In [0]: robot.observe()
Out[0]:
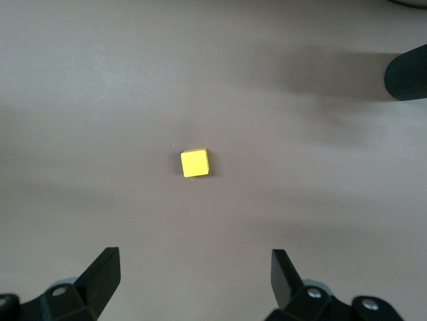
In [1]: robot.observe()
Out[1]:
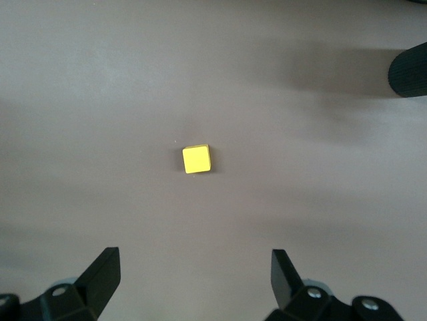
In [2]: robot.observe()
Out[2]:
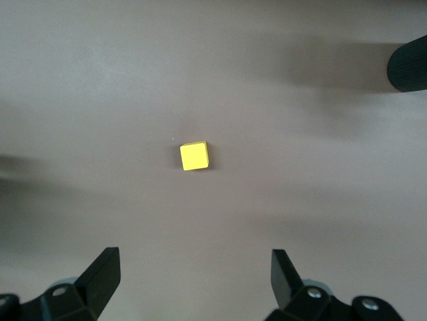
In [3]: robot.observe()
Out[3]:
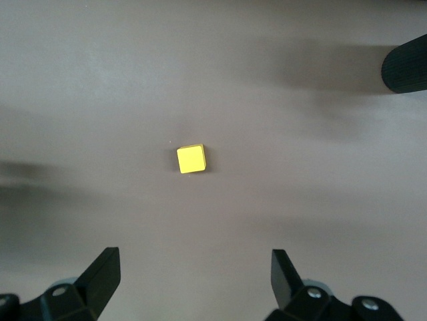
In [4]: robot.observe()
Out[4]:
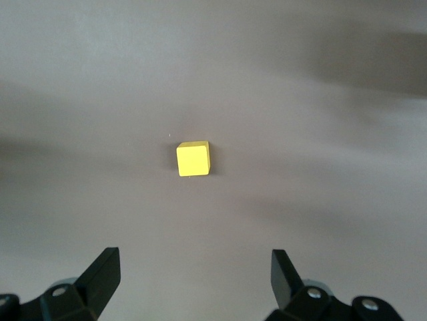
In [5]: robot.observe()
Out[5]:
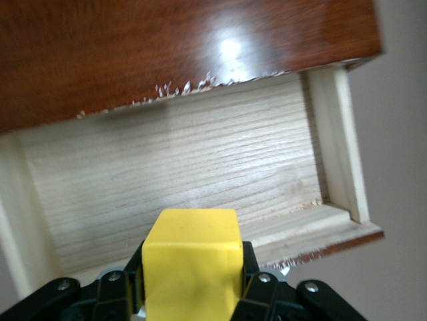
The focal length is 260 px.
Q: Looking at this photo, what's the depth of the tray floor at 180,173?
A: Somewhere near 27.2 cm.
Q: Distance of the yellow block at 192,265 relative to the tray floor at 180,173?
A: ~15.4 cm
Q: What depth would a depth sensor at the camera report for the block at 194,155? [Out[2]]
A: Approximately 50.9 cm.
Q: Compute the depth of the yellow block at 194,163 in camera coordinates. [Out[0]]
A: 51.4 cm from the camera.
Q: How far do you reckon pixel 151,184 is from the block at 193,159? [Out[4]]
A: About 11.9 cm apart.
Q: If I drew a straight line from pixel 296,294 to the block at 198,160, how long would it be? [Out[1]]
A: The distance is about 41.3 cm.
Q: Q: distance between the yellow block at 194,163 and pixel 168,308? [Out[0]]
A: Close to 37.2 cm.
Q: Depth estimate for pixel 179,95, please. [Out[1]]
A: Maybe 54.1 cm.
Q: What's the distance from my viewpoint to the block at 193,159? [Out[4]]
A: Close to 42.4 cm.
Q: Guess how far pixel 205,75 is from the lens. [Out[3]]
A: Its depth is about 53.4 cm.
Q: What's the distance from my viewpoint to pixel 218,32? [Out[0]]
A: 52.3 cm from the camera.
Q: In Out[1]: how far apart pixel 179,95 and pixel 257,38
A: I'd say 19.7 cm.
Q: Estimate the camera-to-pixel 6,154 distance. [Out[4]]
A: The camera is 48.9 cm from pixel 6,154.
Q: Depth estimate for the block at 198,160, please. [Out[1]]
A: The block at 198,160 sits about 51.2 cm away.
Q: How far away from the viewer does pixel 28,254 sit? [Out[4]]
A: Estimated at 54.6 cm.
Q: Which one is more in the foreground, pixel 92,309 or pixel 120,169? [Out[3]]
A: It's pixel 92,309.
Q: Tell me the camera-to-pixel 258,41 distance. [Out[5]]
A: 19.1 cm.
